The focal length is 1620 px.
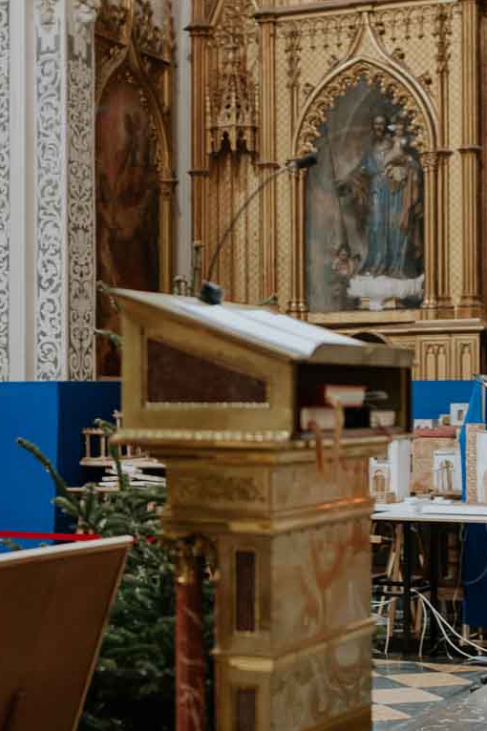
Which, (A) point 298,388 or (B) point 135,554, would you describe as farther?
(B) point 135,554

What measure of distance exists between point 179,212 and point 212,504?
12758 mm

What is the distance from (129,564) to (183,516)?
110cm

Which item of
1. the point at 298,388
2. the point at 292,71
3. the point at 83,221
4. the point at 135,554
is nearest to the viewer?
the point at 298,388

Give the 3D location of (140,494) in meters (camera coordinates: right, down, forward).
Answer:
(-0.27, 0.34, 4.18)

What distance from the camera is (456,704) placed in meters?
6.24

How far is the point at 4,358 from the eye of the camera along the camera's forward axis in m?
12.4

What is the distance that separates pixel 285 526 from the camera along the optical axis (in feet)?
9.60

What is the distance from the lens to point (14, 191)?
12.4 meters

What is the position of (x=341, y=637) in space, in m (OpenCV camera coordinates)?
(0.19, 0.54, 3.24)

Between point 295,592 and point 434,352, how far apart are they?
1127cm

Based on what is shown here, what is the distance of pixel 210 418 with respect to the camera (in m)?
2.91

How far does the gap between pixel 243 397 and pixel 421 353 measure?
11371 mm

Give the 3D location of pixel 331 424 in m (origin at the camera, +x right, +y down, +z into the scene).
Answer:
(0.16, 0.11, 2.97)

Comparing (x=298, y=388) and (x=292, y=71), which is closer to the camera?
(x=298, y=388)

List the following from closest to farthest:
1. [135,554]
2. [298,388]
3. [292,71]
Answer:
1. [298,388]
2. [135,554]
3. [292,71]

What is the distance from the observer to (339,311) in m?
14.9

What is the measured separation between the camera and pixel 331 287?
15.0 m

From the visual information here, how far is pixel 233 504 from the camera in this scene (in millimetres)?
2919

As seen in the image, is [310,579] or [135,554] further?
[135,554]

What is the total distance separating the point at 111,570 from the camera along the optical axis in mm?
3325

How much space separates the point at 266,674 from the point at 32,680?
1.71 feet

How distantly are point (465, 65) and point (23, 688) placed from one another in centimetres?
1198
